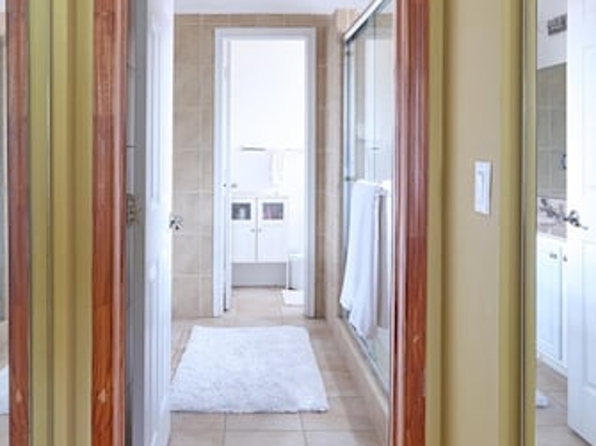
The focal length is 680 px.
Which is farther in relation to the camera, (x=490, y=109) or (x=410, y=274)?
(x=410, y=274)

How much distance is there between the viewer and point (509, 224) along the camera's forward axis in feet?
4.45

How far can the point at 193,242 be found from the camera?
5.42 metres

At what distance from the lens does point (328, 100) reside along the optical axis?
5223mm

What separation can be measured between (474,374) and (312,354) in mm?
2894

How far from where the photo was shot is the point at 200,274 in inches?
214

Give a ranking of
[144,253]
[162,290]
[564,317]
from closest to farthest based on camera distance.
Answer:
1. [564,317]
2. [144,253]
3. [162,290]

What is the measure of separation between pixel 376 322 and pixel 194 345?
1.62 meters

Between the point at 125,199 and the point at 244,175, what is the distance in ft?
15.4

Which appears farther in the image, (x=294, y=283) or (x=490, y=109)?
(x=294, y=283)

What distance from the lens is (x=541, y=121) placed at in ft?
4.04

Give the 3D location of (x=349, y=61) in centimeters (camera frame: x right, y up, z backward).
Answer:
(36, 114, -470)

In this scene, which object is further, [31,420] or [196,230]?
[196,230]

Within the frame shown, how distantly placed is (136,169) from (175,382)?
7.05ft

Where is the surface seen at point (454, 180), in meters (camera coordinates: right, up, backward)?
(0.40, 0.11, -1.71)

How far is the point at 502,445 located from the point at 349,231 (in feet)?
9.28

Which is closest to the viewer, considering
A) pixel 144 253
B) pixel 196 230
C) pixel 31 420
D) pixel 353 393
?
pixel 31 420

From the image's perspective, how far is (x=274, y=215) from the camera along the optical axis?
6481mm

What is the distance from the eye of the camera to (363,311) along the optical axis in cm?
354

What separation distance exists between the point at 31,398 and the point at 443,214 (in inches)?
45.1

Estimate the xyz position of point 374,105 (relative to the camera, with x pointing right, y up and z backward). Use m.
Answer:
(0.43, 0.66, -3.74)

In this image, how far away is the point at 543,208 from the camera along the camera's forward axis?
123cm

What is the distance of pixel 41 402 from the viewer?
1782 mm
